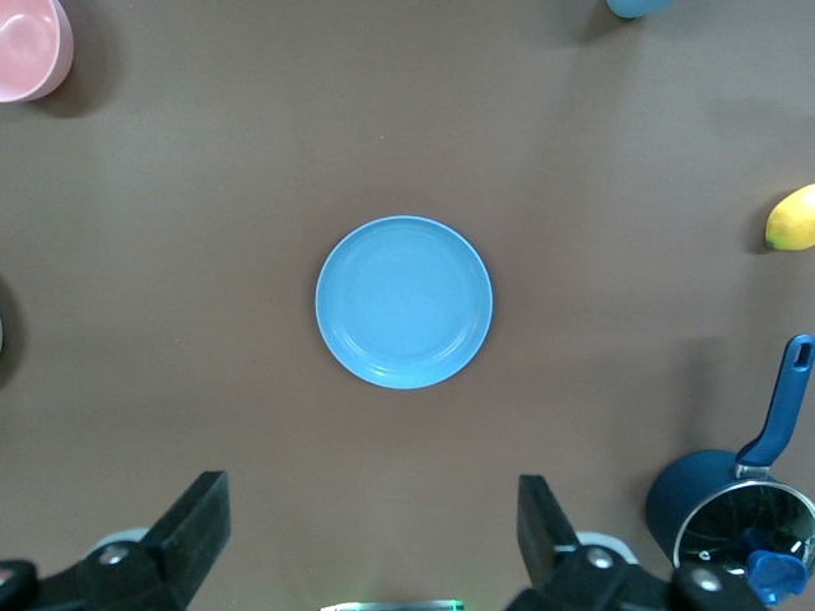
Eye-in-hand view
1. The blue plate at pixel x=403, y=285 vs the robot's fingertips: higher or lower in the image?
higher
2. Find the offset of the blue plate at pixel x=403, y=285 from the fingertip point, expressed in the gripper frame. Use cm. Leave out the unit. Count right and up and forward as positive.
(+0.6, +3.7, +41.6)
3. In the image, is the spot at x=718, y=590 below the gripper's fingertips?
yes
